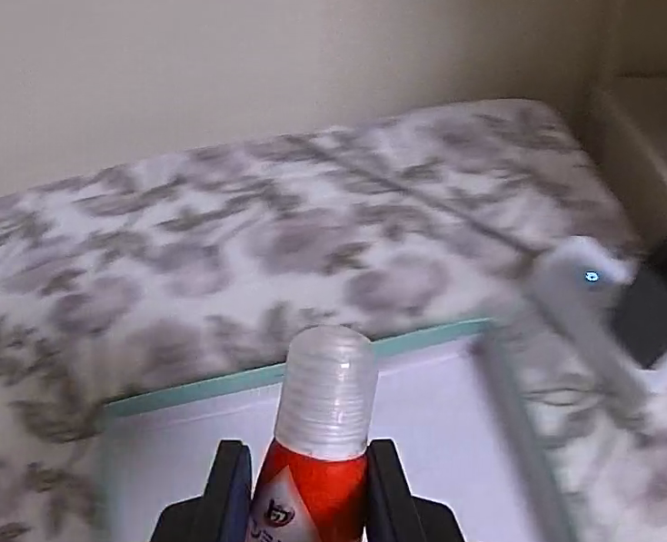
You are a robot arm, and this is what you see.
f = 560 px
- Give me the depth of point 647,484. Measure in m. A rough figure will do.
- about 0.27 m
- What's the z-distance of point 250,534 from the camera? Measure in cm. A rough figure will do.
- about 11 cm
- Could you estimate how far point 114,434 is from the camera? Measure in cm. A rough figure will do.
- about 31 cm
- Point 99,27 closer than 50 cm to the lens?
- yes
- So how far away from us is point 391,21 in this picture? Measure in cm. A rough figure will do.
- about 45 cm
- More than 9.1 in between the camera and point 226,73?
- yes
